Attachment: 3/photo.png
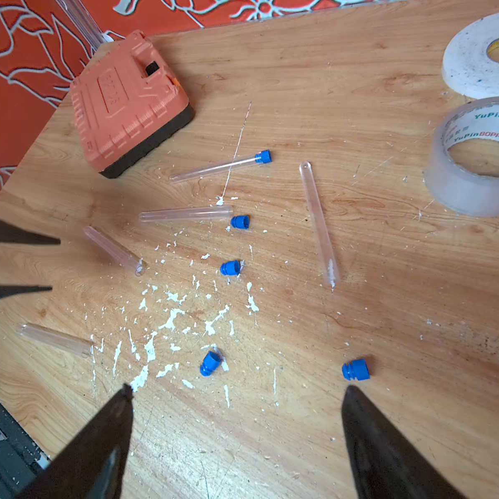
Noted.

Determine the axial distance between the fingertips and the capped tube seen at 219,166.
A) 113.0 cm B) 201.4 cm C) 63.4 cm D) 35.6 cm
D) 35.6 cm
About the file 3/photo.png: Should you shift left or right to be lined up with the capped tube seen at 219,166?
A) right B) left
B) left
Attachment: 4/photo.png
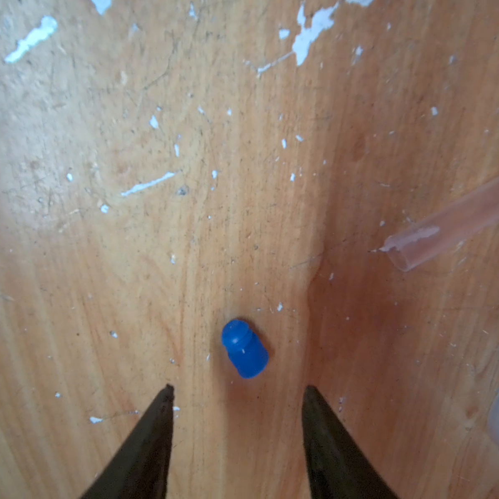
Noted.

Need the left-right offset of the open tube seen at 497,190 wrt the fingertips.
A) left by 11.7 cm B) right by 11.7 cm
B) right by 11.7 cm
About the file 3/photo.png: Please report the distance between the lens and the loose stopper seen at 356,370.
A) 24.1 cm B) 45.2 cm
A) 24.1 cm
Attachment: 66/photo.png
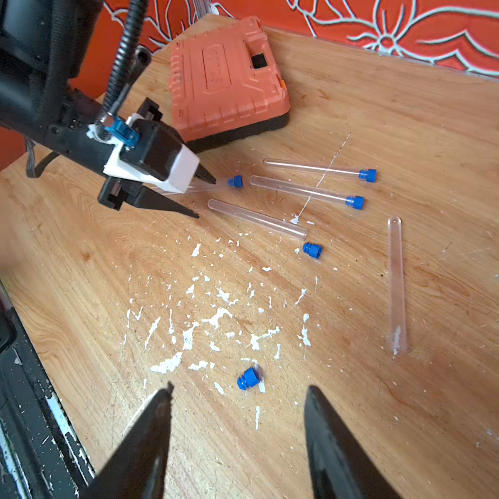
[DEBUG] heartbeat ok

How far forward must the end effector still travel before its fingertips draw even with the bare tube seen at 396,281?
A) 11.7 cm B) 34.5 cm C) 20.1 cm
C) 20.1 cm
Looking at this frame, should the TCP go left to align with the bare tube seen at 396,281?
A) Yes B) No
B) No
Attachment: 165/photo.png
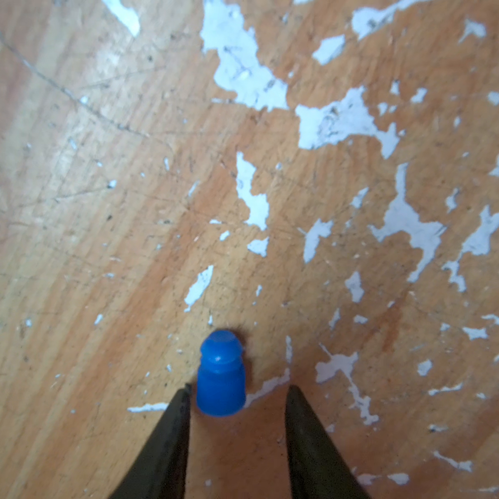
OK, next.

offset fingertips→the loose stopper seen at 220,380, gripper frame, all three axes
Left by 0.7 cm / up by 1.2 cm / back by 0.2 cm.
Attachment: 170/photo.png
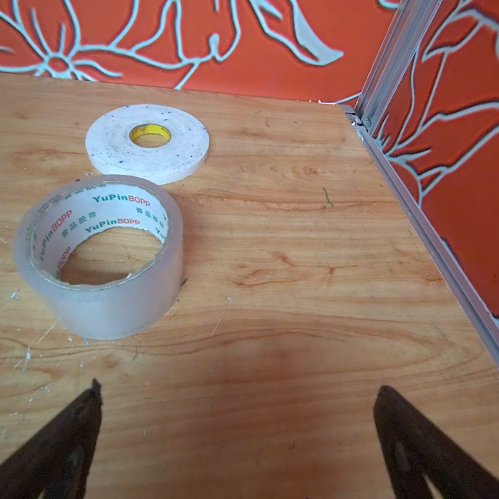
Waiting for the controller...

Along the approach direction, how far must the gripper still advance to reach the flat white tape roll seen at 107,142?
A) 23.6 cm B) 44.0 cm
A) 23.6 cm
